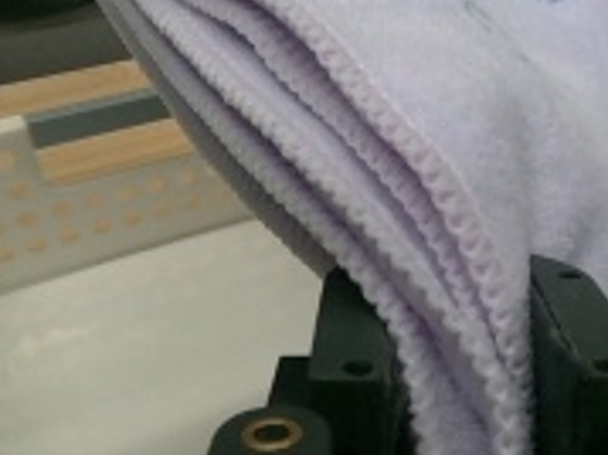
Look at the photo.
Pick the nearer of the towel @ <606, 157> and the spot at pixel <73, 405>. towel @ <606, 157>
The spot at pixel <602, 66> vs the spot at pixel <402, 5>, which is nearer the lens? spot at pixel <402, 5>
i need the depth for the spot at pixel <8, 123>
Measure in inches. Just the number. 13.2
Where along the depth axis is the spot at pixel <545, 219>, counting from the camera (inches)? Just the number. 4.2
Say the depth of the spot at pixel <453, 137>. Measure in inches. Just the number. 3.7
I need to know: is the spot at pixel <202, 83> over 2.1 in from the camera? yes
